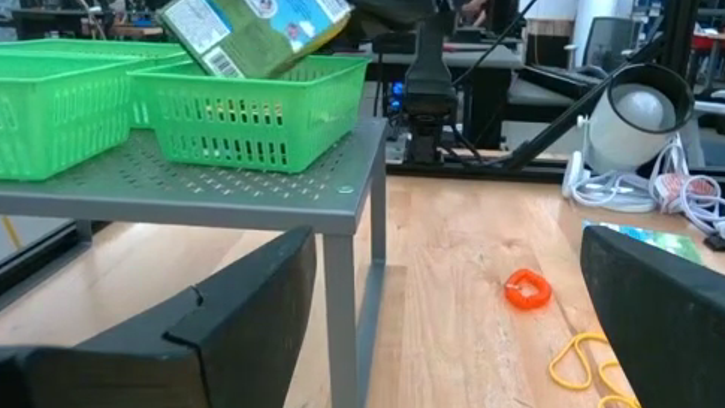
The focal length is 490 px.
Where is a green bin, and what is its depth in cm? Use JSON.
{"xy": [260, 124], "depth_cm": 28.7}
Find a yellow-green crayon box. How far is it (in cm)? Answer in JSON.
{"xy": [263, 11], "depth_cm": 31.5}
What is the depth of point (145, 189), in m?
0.256
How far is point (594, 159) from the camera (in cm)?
70.8
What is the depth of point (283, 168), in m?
0.293
